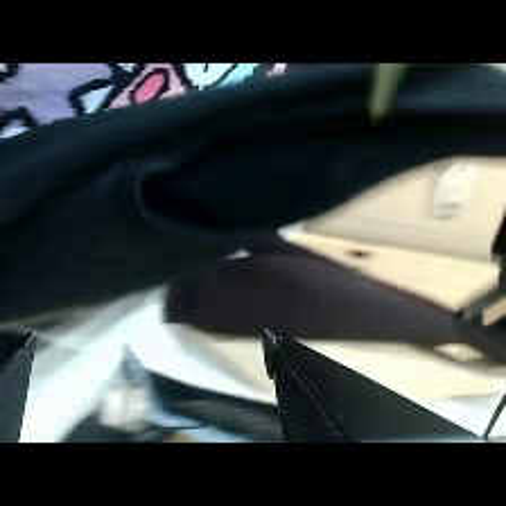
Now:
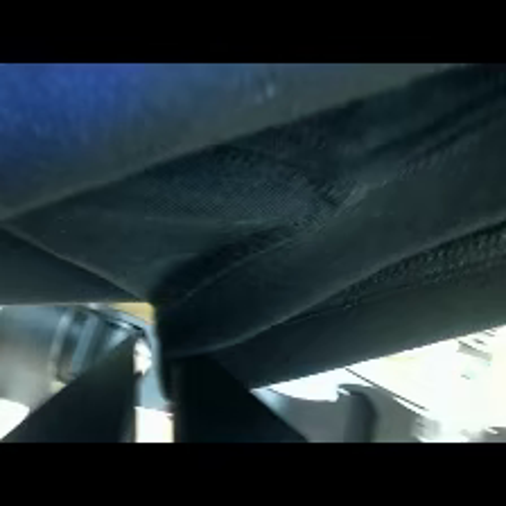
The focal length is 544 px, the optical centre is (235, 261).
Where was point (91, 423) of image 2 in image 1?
on the gripper
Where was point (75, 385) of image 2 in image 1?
on the gripper
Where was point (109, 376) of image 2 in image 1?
on the gripper
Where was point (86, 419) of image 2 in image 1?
on the gripper
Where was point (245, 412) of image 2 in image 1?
on the gripper
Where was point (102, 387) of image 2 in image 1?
on the gripper
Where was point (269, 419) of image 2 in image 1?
on the gripper
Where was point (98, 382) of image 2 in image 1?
on the gripper
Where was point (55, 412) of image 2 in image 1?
on the gripper
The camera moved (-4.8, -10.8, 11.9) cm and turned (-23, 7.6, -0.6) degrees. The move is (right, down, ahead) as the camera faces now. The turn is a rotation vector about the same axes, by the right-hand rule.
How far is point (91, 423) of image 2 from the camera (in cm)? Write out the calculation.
In image 1: it moves with the camera, so can't triangulate
Estimated depth: about 10.4 cm
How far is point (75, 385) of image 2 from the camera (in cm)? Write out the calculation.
In image 1: it moves with the camera, so can't triangulate
Estimated depth: about 12.2 cm
